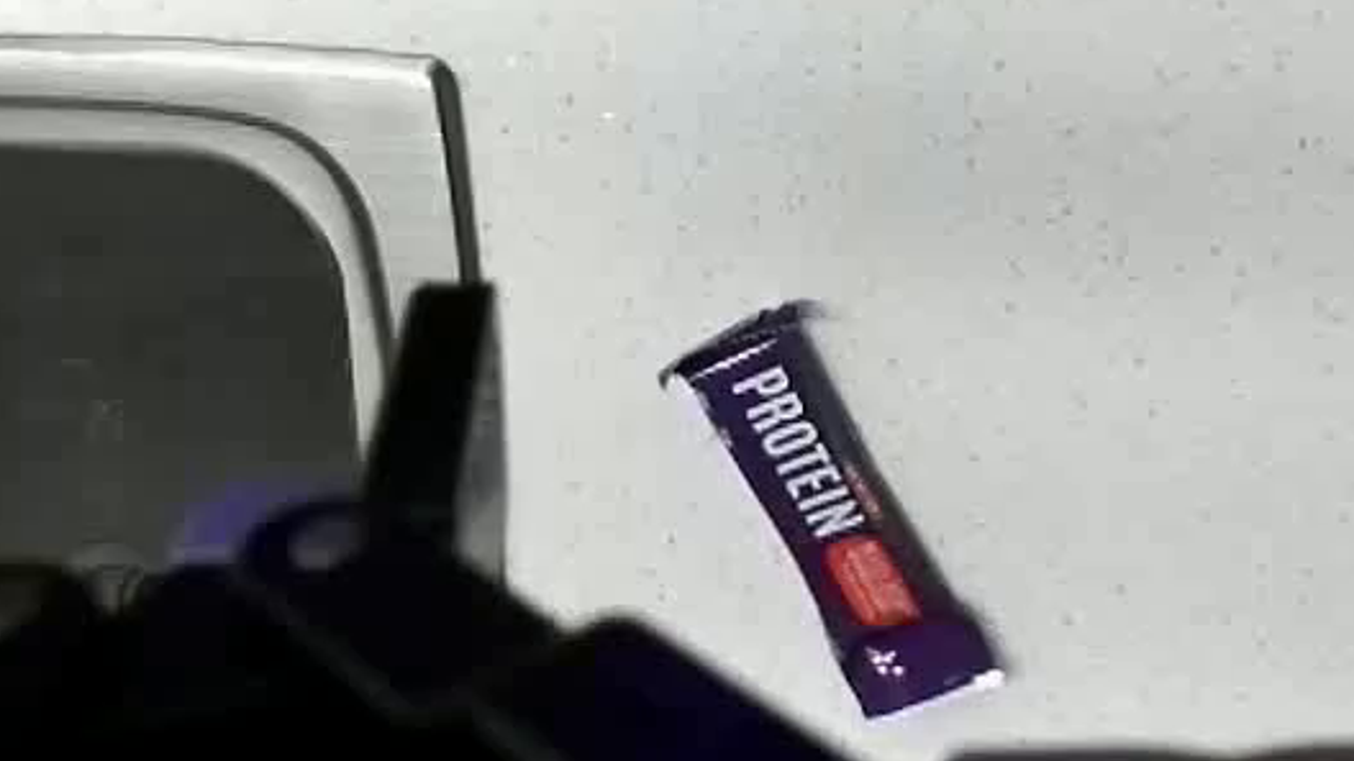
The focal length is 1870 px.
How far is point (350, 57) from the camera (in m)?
0.588
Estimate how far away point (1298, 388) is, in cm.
54.7
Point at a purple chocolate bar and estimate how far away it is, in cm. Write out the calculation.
Position in the image: (903, 636)
Edges: (728, 329), (927, 699)
Span in pixels = sqrt((927 - 728)**2 + (699 - 329)**2) = 420 px
Actual span ~ 13.5 cm
Depth = focal length * actual span / span in pixels = 1870 * 13.5 / 420 = 60.1 cm
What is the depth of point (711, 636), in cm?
62.0
